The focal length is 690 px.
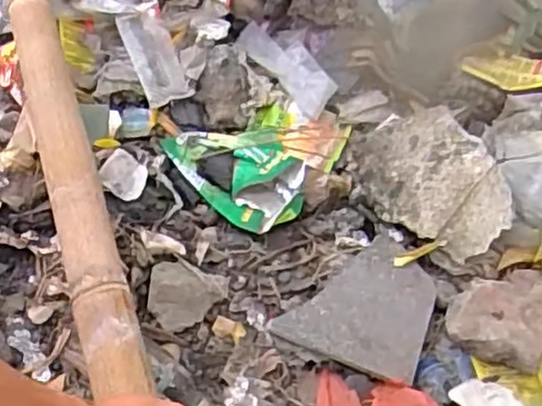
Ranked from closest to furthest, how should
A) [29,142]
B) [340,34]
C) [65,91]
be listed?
[65,91] < [29,142] < [340,34]

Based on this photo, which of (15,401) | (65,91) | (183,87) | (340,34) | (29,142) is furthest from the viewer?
(340,34)

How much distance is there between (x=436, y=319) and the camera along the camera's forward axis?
69.9 cm

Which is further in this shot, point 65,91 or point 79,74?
point 79,74

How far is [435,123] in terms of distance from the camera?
72.8 centimetres

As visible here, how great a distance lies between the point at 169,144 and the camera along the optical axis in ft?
2.397

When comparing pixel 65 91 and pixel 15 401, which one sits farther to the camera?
pixel 65 91

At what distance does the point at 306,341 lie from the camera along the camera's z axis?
644mm

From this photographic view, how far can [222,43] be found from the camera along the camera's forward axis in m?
0.783

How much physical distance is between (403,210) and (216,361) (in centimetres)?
23.8

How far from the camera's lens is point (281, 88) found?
2.619 feet

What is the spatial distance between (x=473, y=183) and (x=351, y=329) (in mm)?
193

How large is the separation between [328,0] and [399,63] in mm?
110

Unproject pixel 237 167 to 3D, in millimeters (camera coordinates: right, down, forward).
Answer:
(-36, -37, 730)

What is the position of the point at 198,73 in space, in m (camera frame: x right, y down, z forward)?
(-0.081, -0.145, 0.763)

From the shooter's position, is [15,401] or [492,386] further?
[492,386]

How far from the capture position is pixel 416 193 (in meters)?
0.716

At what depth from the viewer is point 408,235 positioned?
28.65 inches

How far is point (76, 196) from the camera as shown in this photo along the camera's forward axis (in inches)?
21.60

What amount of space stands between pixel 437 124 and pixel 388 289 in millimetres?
176

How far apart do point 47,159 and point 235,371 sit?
0.250 m

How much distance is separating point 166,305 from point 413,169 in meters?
0.283

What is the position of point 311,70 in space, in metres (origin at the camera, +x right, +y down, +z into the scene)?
(0.044, -0.150, 0.797)
